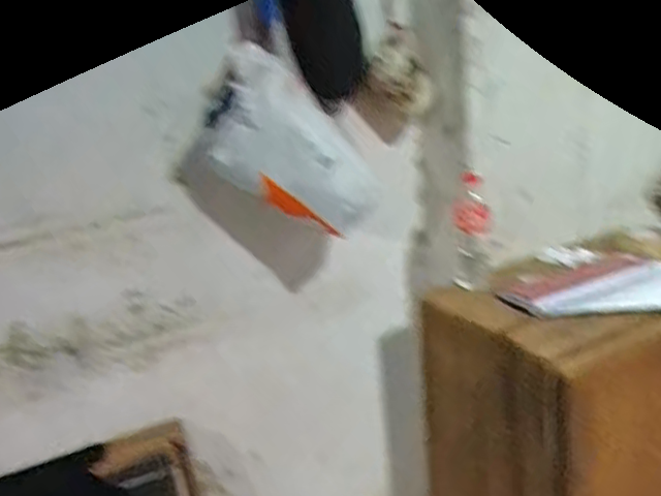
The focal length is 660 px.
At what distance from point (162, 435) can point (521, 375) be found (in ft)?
2.328

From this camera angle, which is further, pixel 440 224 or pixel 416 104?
pixel 440 224

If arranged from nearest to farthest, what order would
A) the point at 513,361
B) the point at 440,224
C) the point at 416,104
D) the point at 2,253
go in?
1. the point at 2,253
2. the point at 513,361
3. the point at 416,104
4. the point at 440,224

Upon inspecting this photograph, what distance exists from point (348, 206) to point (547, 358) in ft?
1.502

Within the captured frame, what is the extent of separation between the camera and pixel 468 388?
4.187 feet

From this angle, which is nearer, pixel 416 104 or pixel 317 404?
pixel 416 104

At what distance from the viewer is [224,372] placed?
4.660 ft

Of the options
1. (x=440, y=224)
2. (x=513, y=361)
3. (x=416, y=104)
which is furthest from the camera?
(x=440, y=224)

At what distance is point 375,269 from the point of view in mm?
1464

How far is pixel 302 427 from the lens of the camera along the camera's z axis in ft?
5.189

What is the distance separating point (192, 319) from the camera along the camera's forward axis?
52.00 inches

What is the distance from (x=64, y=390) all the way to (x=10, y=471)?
20.9cm

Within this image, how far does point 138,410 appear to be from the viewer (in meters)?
1.321

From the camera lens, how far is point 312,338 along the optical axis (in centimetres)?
150.6

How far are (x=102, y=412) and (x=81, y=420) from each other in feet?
0.135

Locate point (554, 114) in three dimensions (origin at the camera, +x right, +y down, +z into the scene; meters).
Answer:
(0.448, -0.268, 1.316)

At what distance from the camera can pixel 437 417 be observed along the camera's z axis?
4.540 feet

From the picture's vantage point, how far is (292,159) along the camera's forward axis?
3.870 feet

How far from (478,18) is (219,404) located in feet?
3.135

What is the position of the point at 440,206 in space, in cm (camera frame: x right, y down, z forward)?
(24.5, -9.3, 146.4)

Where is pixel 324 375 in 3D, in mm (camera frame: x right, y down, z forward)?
(-14, 303, 1563)

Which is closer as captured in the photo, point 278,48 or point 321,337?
point 278,48

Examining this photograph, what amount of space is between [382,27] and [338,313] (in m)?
0.628
